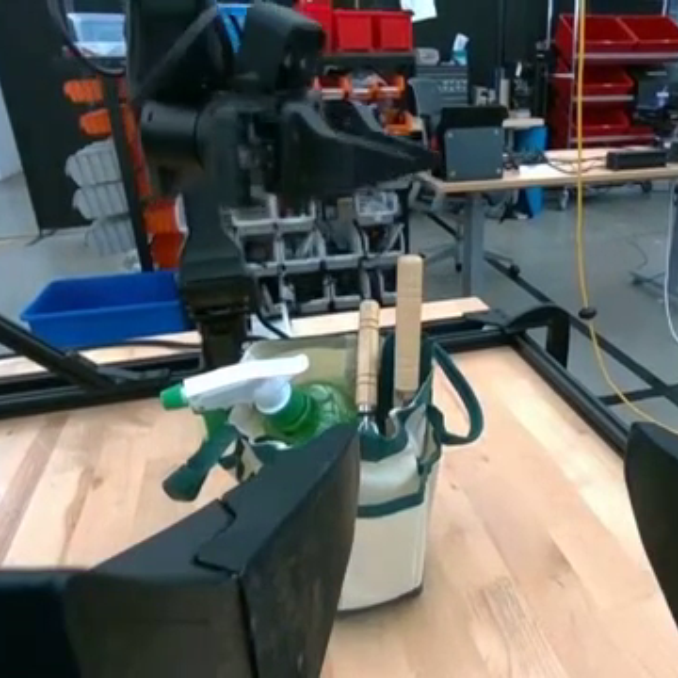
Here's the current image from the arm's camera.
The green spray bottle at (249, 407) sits 0.335 m from the gripper's fingertips.
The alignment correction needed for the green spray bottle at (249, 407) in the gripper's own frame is 0.134 m left and 0.132 m down.
